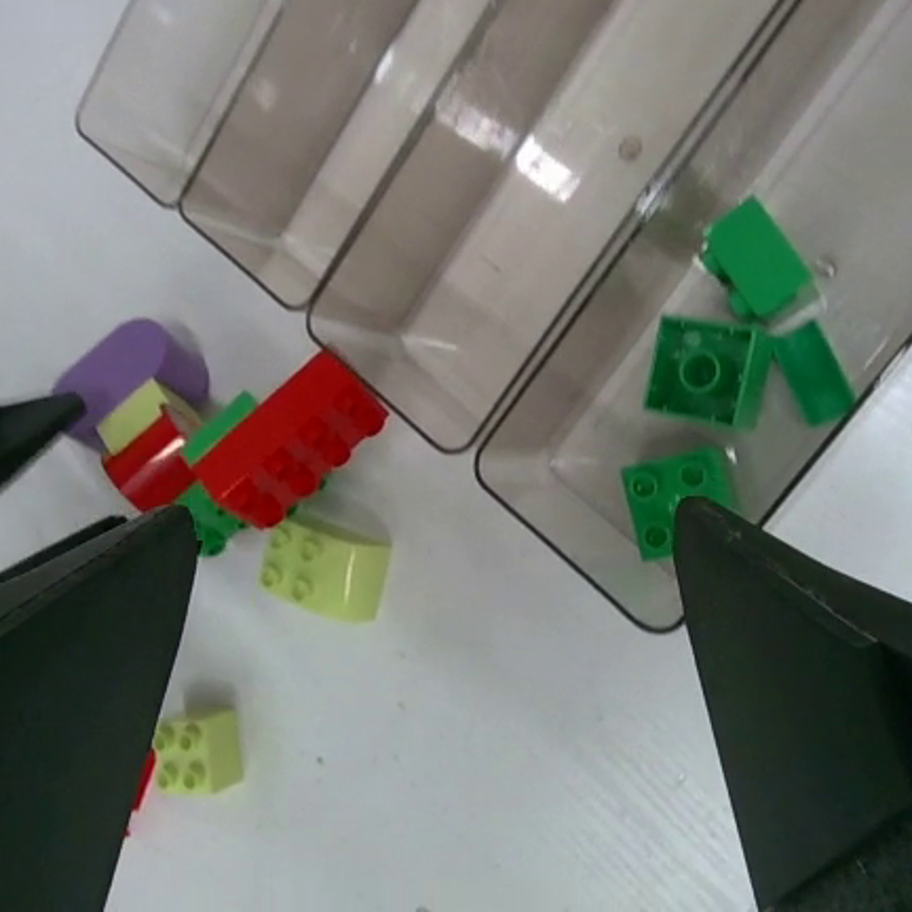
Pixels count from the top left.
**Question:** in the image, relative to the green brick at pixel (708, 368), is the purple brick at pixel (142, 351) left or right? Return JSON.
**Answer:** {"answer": "left"}

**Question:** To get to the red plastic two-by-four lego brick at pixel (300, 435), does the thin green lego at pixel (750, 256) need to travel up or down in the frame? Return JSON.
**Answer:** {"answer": "down"}

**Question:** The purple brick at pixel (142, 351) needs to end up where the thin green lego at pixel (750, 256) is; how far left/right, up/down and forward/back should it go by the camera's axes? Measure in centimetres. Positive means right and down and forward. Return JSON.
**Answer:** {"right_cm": 22.3, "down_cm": -2.0, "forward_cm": -11.0}

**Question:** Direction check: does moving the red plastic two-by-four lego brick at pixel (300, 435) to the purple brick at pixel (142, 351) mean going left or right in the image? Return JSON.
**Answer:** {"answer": "left"}

